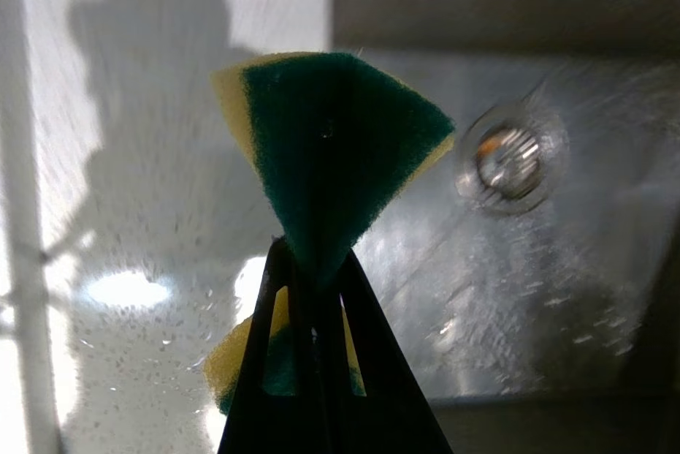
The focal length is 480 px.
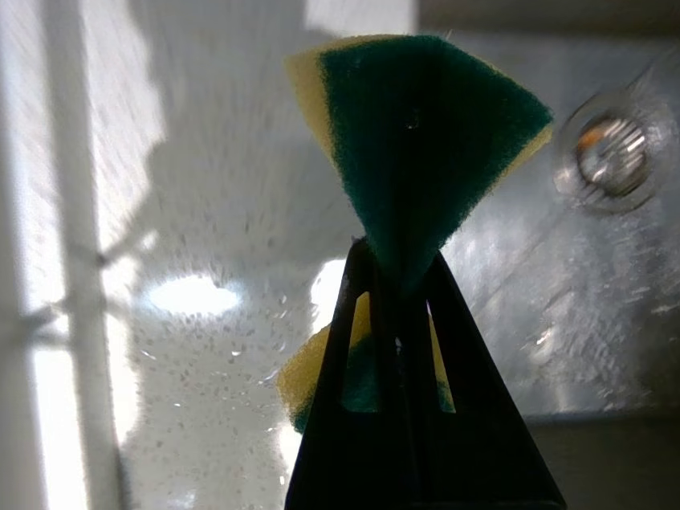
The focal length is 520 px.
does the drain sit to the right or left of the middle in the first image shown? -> right
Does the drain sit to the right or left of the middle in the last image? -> right
